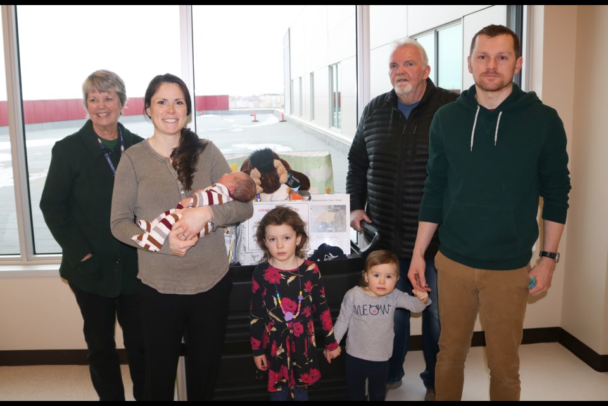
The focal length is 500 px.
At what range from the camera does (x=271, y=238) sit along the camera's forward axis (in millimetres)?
2250

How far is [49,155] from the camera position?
10.9ft

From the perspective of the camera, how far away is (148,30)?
328cm

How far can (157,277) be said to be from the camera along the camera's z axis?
6.25 feet

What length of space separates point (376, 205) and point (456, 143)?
0.82 meters

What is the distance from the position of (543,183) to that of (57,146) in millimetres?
2047

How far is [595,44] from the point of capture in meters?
3.06

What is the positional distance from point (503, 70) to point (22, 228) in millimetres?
3111

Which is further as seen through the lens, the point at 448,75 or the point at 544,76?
the point at 448,75

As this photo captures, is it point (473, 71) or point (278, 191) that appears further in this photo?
point (278, 191)

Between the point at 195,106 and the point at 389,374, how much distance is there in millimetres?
2088

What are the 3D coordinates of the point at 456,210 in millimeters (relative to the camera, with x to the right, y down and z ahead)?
(624, 32, 2049)

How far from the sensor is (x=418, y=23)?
4.12 meters

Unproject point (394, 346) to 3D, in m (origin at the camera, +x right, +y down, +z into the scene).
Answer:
(0.53, 0.84, 2.96)

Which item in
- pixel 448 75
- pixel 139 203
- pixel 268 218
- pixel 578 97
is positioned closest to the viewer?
pixel 139 203

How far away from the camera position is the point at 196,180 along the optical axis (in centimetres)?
196

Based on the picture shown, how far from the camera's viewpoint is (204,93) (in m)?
3.35

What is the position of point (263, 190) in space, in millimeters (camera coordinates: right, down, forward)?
(-211, -64, 2586)

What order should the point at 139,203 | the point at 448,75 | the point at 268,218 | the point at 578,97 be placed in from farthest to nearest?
1. the point at 448,75
2. the point at 578,97
3. the point at 268,218
4. the point at 139,203

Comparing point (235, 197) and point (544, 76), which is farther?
point (544, 76)

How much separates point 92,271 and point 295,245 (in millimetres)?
905

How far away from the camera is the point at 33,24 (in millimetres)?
3283

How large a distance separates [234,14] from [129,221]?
6.44 feet
